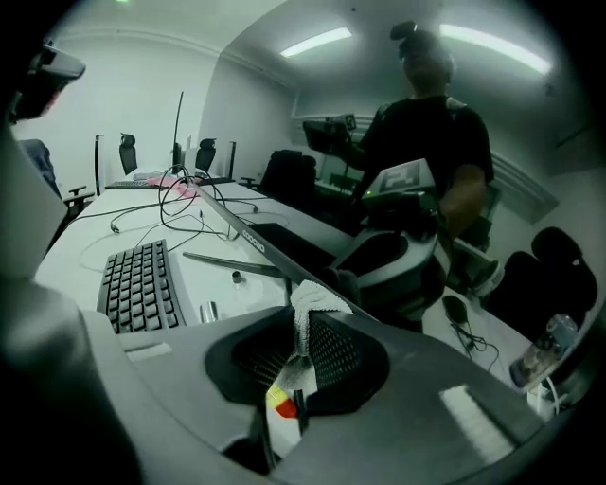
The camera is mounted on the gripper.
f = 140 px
**Question:** Which one is less deep in the scene, point (211,251) or point (180,201)?
**Answer:** Point (211,251)

**Question:** Say which is more distant from the camera: point (179,247) or point (172,195).
**Answer:** Point (172,195)

**Question:** Can you tell how far point (189,122) is from the camera? Roughly is fine.
**Answer:** 167 cm

